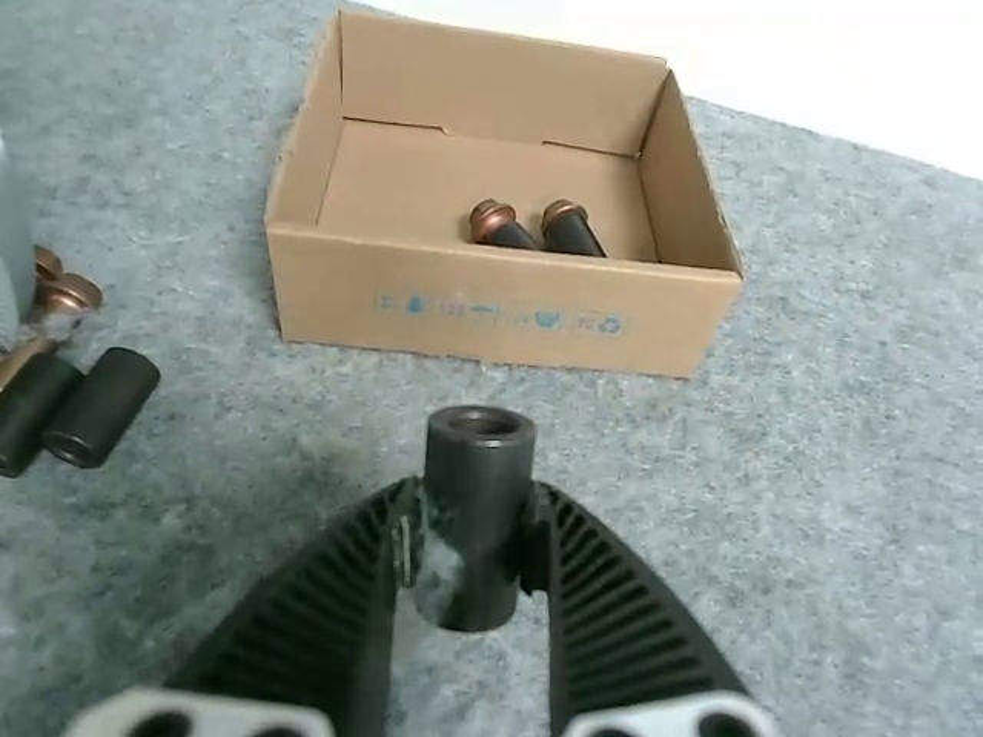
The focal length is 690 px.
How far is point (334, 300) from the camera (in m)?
0.224
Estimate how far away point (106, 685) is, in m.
0.164
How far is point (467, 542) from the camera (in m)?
0.120
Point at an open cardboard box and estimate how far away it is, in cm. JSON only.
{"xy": [492, 315], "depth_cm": 23.1}
